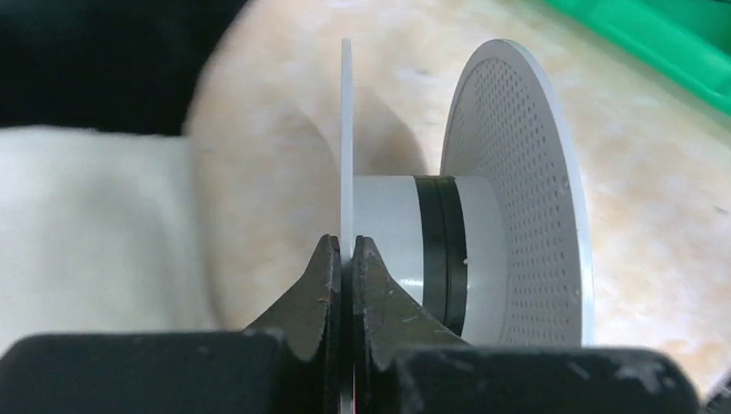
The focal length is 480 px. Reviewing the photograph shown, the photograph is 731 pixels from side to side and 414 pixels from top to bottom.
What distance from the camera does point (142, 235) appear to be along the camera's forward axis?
21.0cm

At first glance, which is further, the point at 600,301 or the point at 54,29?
the point at 600,301

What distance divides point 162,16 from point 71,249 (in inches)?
4.34

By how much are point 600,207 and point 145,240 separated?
29.5 centimetres

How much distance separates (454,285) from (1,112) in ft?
0.552

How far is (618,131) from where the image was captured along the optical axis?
344 millimetres

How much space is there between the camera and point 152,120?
218 millimetres

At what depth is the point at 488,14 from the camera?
338mm

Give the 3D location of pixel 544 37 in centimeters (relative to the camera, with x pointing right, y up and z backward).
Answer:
(12.8, 12.2, -34.1)

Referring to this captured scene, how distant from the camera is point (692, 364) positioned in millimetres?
344

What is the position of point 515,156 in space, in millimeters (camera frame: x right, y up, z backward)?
(52, 18, -166)

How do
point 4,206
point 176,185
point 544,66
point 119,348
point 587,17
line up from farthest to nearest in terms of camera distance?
1. point 544,66
2. point 587,17
3. point 176,185
4. point 4,206
5. point 119,348

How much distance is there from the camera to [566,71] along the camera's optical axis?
0.342m

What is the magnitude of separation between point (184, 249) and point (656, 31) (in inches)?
12.45

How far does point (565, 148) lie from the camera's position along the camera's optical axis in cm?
13.6

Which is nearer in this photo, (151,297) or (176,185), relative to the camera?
(151,297)

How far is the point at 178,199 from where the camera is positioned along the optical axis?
0.252 metres

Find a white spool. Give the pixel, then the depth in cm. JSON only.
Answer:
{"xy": [515, 198], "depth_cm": 16.6}
